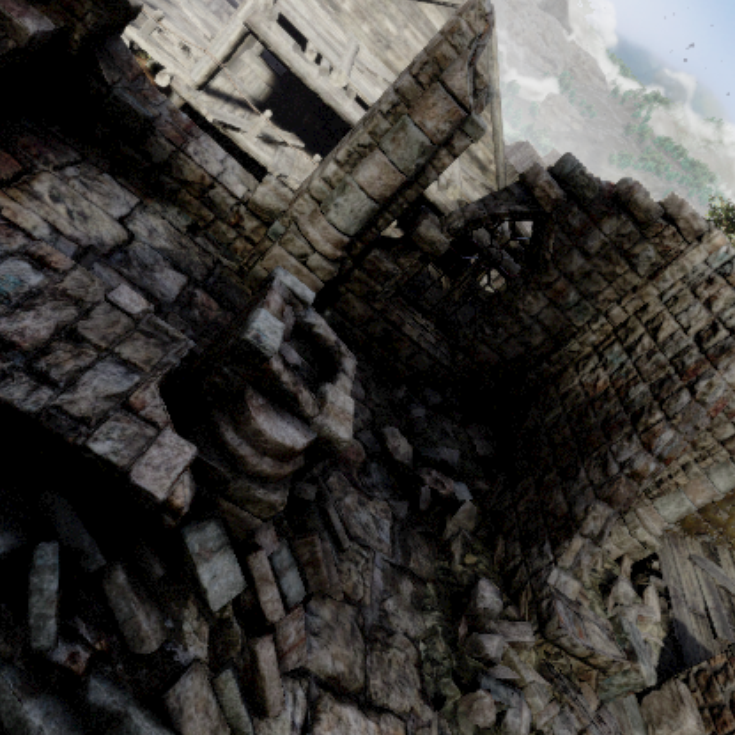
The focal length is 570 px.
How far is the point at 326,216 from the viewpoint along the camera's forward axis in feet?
29.0

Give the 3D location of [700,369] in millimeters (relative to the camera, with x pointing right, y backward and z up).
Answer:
(4962, -8010, -25)

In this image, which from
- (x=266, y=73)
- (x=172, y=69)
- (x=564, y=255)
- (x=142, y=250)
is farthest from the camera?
(x=266, y=73)

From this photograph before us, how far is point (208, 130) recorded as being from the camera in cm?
1603

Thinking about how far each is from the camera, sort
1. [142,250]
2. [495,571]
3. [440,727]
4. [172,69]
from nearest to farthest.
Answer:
[440,727], [142,250], [495,571], [172,69]

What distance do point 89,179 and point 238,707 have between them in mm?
6981

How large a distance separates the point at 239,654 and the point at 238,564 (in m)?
0.76

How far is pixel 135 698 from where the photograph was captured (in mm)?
4145

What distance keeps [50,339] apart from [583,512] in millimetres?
7105

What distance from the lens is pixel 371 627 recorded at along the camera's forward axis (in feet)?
21.4

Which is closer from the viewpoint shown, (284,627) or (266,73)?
(284,627)

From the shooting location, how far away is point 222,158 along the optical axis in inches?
372

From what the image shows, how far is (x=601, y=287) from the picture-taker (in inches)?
392

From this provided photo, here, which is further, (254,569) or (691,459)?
(691,459)

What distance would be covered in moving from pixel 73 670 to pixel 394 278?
7.38m

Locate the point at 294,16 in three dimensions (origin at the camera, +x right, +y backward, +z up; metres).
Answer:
(-1.62, -13.27, 8.12)

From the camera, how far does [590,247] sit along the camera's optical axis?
9.52 metres

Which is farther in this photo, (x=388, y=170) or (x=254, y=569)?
(x=388, y=170)

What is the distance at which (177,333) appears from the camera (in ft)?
15.9

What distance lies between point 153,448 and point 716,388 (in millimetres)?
7613

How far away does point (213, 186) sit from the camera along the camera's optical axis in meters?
9.22

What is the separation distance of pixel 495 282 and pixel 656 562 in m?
23.7

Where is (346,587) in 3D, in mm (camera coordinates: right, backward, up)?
(-220, -6669, -2559)
